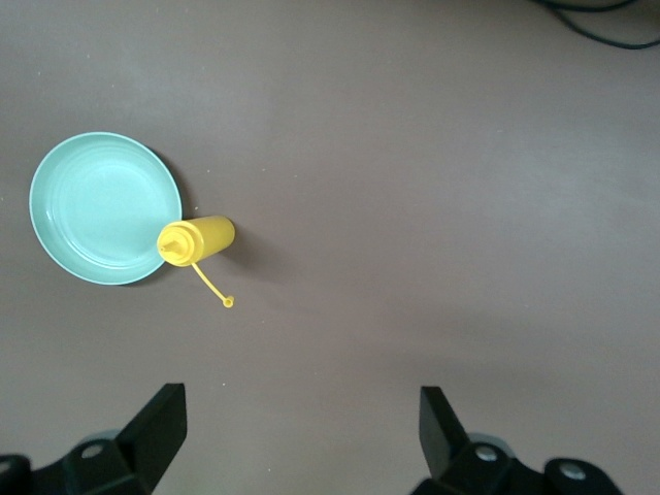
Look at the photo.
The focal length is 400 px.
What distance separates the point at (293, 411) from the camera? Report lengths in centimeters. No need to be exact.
roughly 58 cm

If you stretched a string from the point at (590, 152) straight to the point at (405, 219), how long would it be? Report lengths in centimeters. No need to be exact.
roughly 26 cm

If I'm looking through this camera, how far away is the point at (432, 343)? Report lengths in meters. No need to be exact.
roughly 0.57 m

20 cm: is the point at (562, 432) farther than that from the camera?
yes

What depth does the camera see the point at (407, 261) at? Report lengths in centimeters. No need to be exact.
roughly 55 cm

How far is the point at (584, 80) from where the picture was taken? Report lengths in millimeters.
roughly 514 mm

